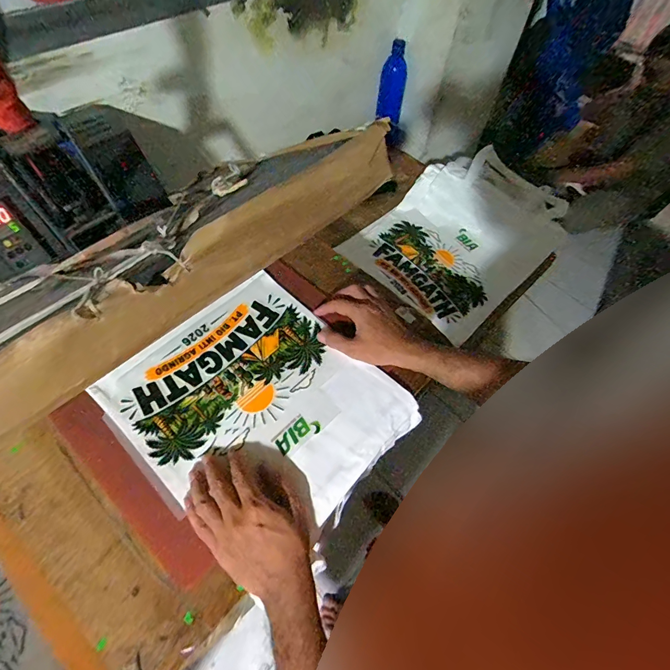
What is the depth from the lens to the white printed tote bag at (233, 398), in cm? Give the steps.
Edge pixels: (138, 353), (339, 523)
Actual span across the line of sight ≈ 35.2 cm
Span in the image = √((339 − 138)² + (523 − 353)²) = 263 px
Focal length ≈ 380 px
Depth = focal length × actual span / span in the image = 380 × 35.2 / 263 = 50.9 cm
